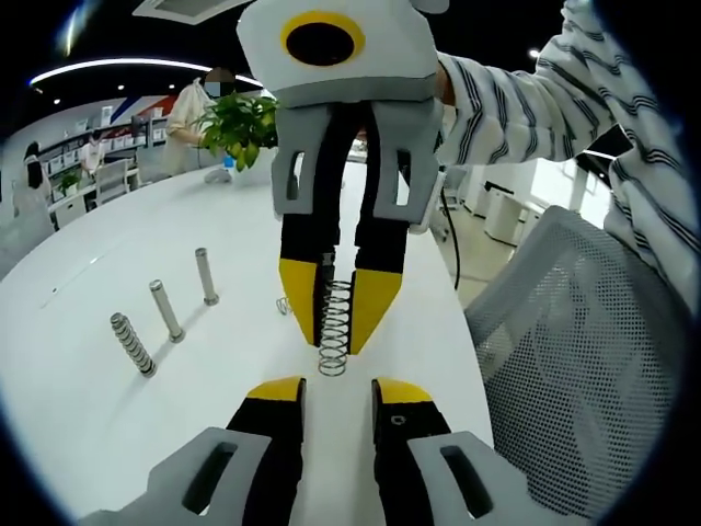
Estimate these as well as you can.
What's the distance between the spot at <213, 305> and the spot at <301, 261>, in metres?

0.154 meters

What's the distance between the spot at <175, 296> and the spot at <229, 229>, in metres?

0.189 meters

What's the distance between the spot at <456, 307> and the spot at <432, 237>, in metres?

0.225 meters

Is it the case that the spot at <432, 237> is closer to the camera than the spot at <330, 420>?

nope

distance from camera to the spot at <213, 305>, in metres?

0.204 meters

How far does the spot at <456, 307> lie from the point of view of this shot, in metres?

0.249 meters

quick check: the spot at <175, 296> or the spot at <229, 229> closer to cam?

the spot at <175, 296>

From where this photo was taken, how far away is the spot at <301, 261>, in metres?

0.107 meters

